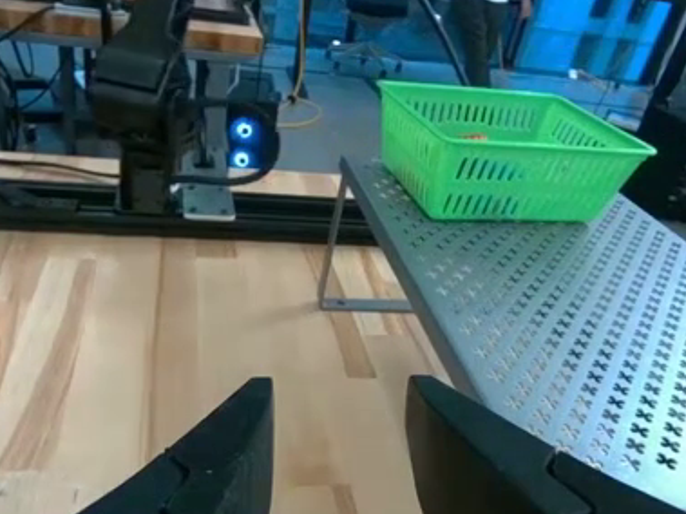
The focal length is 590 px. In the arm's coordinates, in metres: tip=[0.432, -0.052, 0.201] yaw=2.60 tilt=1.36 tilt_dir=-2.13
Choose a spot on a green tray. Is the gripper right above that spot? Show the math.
Green tray: pixel (513, 147)
Where the gripper would land: below the picture
Offset right in the picture ≈ 0.118 m
Offset up in the picture ≈ 0.258 m
Picture right, in the arm's axes = (cos(yaw), sin(yaw)) = (cos(2.60), sin(2.60)) = (-0.857, 0.516)
Picture up, in the arm's axes = (-sin(yaw), cos(yaw)) = (-0.516, -0.857)
Move = offset right · picture right + offset up · picture up = 0.118 · (-0.857, 0.516) + 0.258 · (-0.516, -0.857) = (-0.234, -0.160) m
Goal = tip + move = (0.432, -0.052) + (-0.234, -0.160) = (0.198, -0.212) m
Length of the move = √((-0.234)² + (-0.160)²) = 0.283 m
Lined up (within 0.02 m)? 0.283 ≥ 0.02, so no
